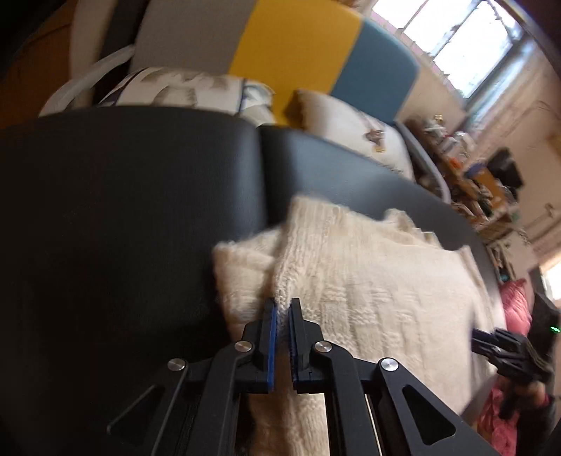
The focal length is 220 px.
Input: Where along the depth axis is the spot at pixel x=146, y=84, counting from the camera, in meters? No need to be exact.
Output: 0.34 meters
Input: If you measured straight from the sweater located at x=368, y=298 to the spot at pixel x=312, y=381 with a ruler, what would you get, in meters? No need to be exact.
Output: 0.11 meters
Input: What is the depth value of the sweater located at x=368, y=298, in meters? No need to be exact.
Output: 0.16 meters
